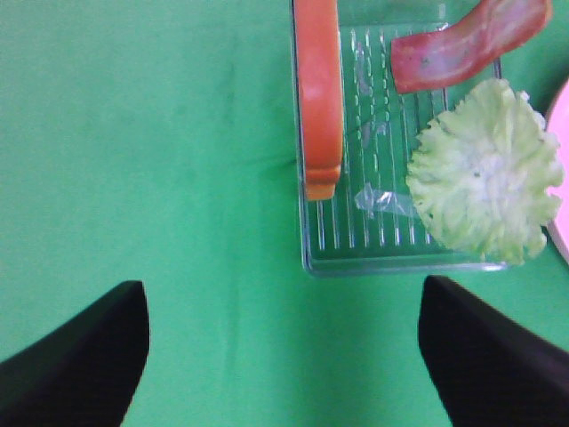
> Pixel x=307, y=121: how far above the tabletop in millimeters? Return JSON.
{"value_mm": 120}
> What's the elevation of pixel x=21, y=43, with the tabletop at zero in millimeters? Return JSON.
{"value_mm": 0}
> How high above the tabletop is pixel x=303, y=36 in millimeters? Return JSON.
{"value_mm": 122}
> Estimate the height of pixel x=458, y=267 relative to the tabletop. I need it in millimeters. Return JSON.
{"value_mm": 0}
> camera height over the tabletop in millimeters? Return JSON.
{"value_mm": 318}
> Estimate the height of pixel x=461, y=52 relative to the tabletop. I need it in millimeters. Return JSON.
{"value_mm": 16}
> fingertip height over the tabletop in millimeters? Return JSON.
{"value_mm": 195}
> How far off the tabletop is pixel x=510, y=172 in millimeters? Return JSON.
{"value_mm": 53}
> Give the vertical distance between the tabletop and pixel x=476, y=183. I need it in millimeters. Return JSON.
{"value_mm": 22}
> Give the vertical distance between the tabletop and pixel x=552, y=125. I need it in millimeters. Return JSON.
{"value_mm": 26}
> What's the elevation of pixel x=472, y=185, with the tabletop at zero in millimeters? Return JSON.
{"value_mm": 20}
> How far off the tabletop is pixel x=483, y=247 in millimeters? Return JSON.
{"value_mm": 35}
